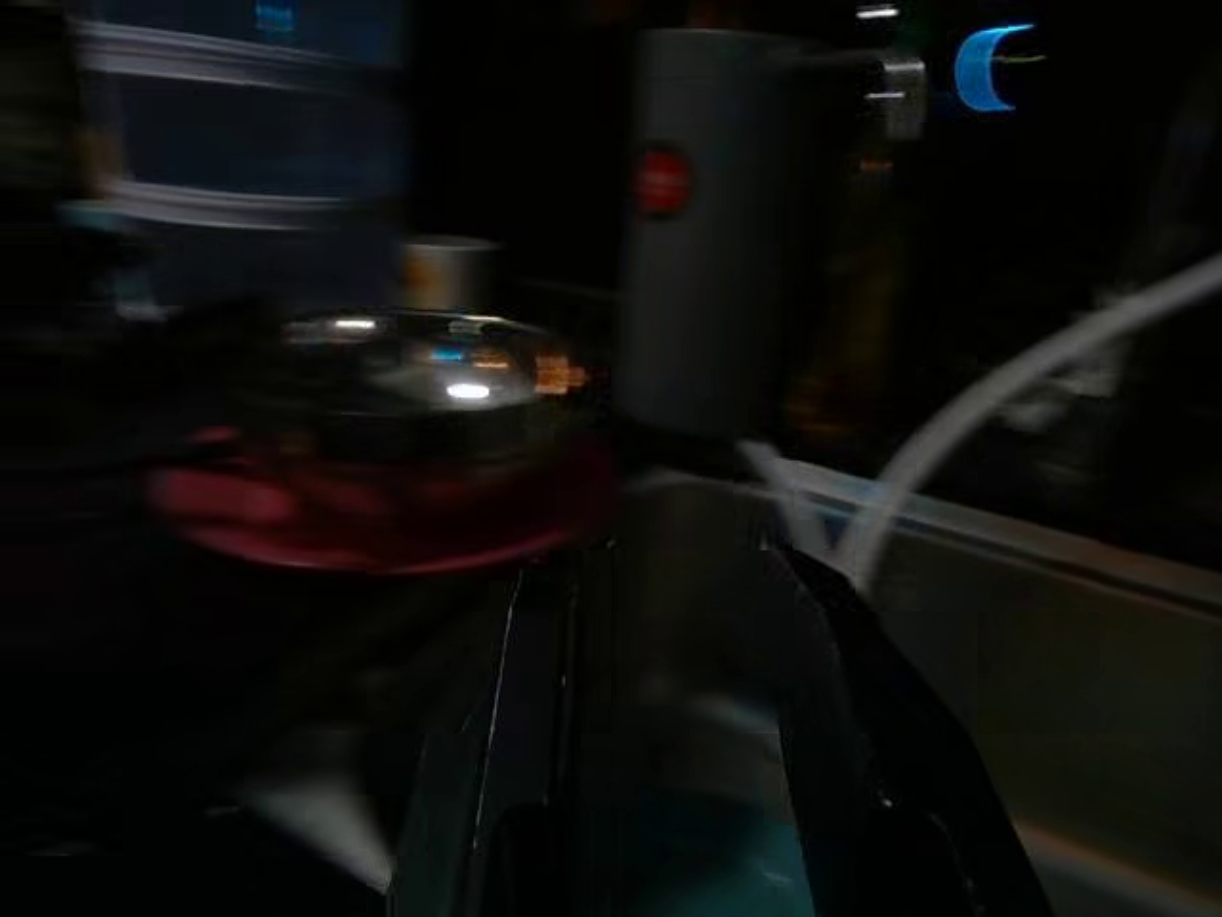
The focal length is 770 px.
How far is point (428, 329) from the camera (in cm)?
40.0
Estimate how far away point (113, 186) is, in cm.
61.6
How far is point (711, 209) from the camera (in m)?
0.445
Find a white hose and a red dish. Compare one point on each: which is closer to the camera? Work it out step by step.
White hose: pixel (1190, 287), depth ≈ 33.9 cm
Red dish: pixel (235, 511), depth ≈ 30.7 cm
Comparison: 30.7 < 33.9
Closer to the camera: red dish
